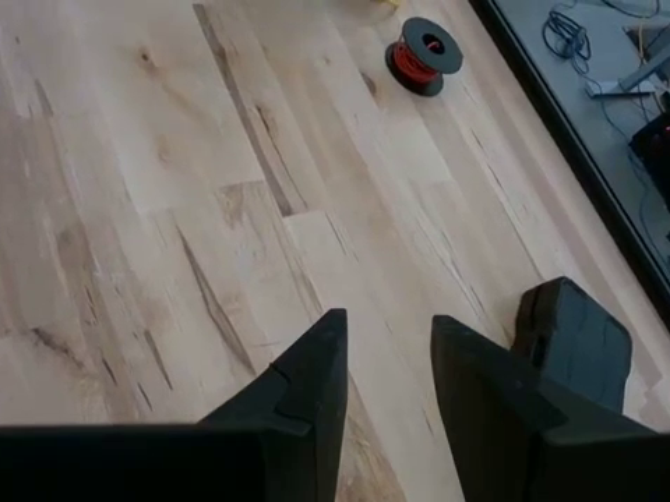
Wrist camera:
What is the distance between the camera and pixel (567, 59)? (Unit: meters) 2.298 m
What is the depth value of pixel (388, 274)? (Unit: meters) 0.334 m
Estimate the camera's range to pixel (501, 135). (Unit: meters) 0.466 m
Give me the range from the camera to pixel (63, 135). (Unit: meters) 0.277 m
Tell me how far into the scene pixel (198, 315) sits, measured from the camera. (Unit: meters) 0.265 m
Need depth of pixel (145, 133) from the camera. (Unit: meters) 0.300 m
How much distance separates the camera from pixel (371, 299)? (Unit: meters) 0.318 m
